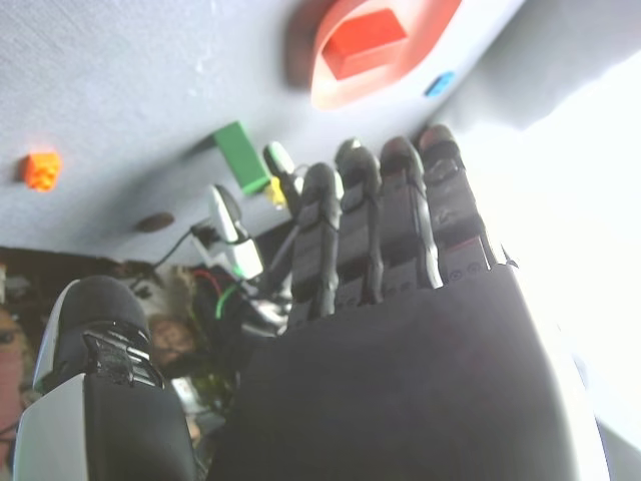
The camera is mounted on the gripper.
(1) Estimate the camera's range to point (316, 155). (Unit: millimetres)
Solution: Roughly 488 mm
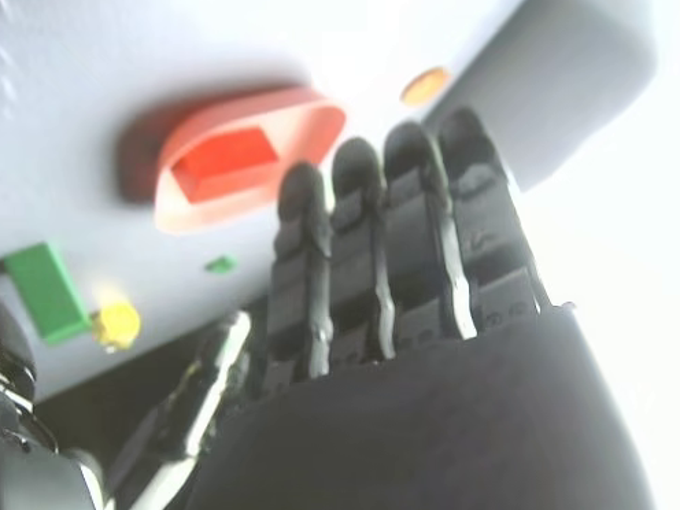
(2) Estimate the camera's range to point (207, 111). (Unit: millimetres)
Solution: Roughly 247 mm
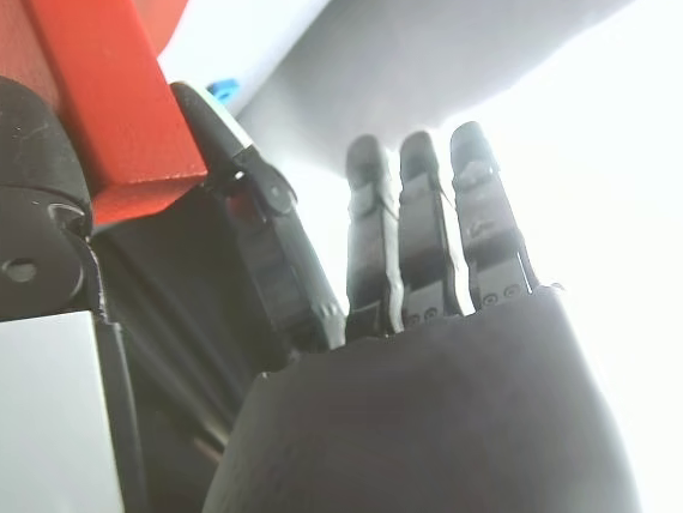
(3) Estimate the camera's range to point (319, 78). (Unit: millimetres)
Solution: Roughly 359 mm
